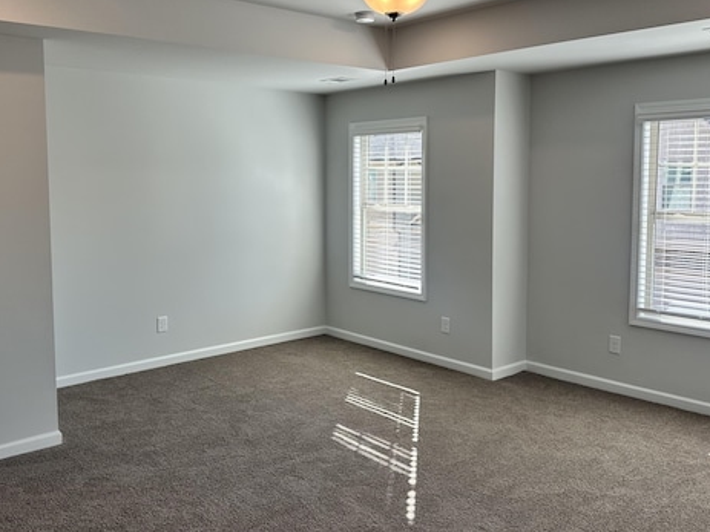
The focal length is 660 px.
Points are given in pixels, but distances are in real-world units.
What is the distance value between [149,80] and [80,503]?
128 inches

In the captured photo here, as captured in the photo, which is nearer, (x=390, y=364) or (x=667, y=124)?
(x=667, y=124)

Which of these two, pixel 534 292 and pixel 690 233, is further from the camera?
pixel 534 292

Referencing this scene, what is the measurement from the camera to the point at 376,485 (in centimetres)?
349

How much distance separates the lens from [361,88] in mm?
5895

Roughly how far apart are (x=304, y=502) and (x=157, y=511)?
70 centimetres

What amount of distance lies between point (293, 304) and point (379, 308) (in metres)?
0.87

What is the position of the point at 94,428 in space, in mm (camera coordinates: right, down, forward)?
(-1638, 1019, 4132)

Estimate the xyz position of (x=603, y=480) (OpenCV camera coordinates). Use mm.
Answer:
(1281, 1108, 3602)

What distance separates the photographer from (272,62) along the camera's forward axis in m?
4.47

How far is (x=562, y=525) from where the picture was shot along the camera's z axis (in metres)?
3.14

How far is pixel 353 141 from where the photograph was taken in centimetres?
617

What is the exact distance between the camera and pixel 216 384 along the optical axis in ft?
16.5

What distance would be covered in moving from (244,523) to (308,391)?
1.88 meters

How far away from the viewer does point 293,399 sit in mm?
4758

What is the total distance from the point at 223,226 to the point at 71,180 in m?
1.39

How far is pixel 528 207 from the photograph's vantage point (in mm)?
5370

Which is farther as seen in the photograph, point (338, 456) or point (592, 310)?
point (592, 310)

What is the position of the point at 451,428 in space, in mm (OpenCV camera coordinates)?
(599, 1013, 4268)

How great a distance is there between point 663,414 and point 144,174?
414 cm

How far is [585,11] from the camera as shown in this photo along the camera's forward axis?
382 cm

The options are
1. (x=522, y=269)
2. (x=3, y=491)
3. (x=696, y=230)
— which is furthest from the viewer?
(x=522, y=269)

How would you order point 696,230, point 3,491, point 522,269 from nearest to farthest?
point 3,491
point 696,230
point 522,269
